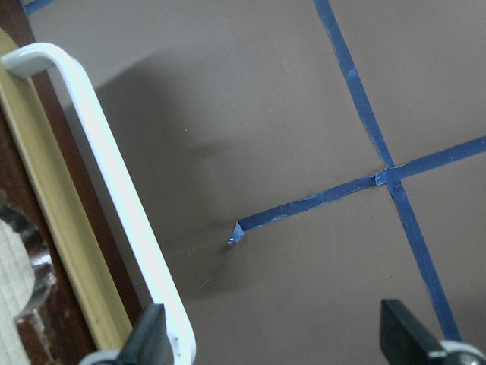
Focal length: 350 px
1. For the fingertips to meet the white handle @ <33, 58>, what sideways, vertical and forward/back shift is required? Reply in plain English.
Should be 0.111 m to the left, 0.116 m up and 0.014 m forward.
